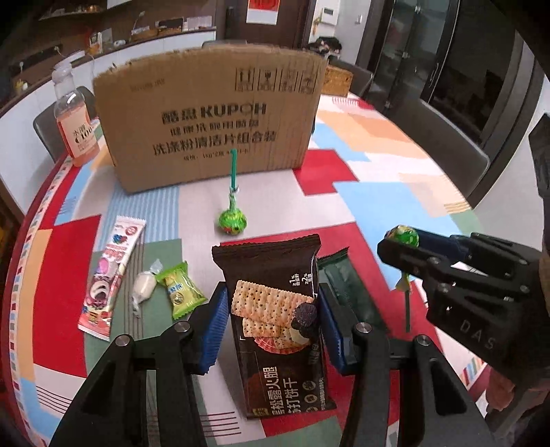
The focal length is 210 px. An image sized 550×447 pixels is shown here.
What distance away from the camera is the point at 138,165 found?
0.614 ft

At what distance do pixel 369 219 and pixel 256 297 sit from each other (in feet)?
0.61

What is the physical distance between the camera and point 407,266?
4.51 inches

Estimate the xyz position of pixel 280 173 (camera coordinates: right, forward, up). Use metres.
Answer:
(0.010, 0.266, 0.078)

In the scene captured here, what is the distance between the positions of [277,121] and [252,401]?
243mm

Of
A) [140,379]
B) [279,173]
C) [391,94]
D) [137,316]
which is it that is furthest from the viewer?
[391,94]

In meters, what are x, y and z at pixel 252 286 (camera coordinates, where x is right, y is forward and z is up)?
(-0.011, 0.116, -0.030)

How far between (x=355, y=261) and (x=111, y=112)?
0.28 m

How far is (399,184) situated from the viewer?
29.8cm

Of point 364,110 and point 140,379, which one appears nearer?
point 140,379

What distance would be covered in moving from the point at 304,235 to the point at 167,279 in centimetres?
13.6

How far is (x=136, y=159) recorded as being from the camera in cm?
18.1

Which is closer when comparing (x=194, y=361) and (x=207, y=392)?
(x=194, y=361)

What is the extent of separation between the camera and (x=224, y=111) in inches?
6.92

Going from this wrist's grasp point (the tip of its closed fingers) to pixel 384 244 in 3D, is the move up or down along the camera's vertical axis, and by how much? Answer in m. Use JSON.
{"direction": "up", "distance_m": 0.027}

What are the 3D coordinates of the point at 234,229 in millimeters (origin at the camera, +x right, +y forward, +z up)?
(-34, 190, 4)

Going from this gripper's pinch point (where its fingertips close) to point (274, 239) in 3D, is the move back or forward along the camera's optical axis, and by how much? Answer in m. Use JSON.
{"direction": "forward", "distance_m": 0.075}

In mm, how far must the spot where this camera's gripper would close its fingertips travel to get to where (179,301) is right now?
75

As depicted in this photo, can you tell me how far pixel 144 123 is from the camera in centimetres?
15.4

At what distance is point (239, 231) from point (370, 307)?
0.14 meters

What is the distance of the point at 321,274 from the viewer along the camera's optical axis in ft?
0.58

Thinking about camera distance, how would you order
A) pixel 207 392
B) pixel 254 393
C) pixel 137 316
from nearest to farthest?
1. pixel 254 393
2. pixel 207 392
3. pixel 137 316

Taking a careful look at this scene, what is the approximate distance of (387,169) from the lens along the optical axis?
1.048 ft

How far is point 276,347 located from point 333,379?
7.6cm

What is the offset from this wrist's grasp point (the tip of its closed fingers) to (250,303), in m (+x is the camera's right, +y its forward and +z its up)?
(-0.012, -0.018, -0.004)

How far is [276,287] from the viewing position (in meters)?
0.11
